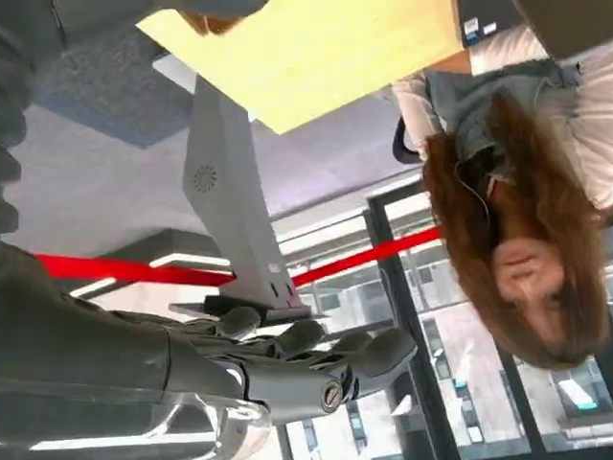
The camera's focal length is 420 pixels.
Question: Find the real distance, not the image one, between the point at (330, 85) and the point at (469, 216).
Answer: 34.8 cm

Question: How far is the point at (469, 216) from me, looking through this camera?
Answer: 75.3 cm

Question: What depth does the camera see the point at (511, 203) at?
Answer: 73.0 cm

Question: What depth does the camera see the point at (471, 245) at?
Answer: 73.0 cm

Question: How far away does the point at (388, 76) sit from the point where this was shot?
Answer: 62.6 cm

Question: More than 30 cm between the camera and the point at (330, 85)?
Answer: yep

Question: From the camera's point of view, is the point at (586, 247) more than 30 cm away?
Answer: yep

